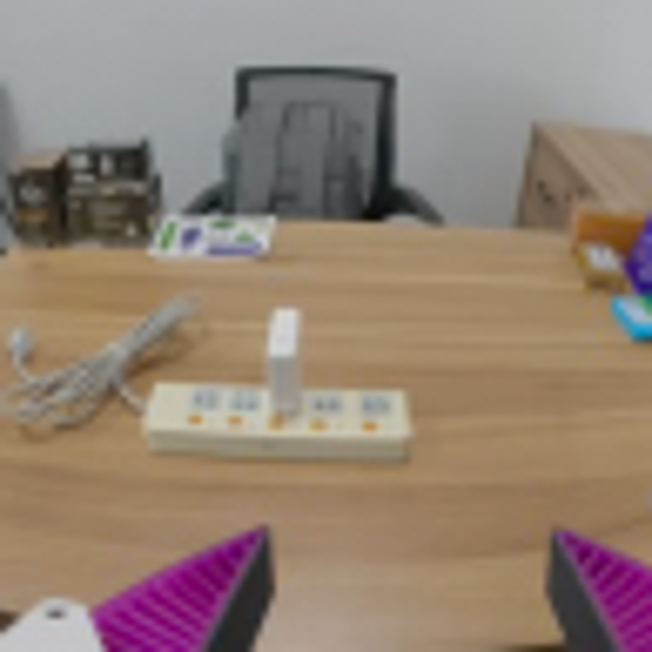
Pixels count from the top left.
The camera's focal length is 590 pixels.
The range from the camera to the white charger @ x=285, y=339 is 54.4 cm.
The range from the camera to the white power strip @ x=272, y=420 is 57.1 cm.
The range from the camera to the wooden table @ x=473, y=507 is 52.4 cm.
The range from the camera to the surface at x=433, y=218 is 133.2 cm.
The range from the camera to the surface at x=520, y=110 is 191.8 cm.
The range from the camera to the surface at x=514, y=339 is 73.7 cm.
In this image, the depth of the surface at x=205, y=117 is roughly 194.1 cm.
